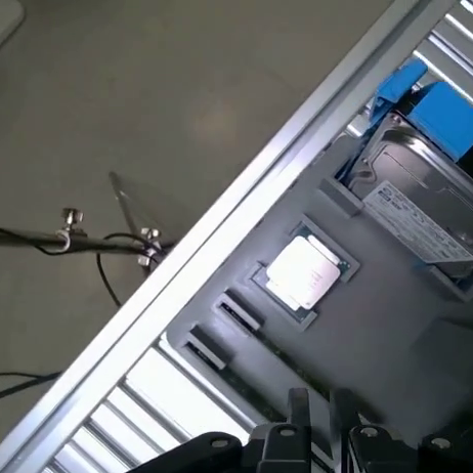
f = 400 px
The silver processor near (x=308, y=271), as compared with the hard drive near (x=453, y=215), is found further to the left in the image.
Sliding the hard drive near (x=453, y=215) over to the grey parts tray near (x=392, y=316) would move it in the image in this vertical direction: down.
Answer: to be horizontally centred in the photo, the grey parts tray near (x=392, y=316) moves left.
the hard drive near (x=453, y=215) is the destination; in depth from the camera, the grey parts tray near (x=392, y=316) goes closer
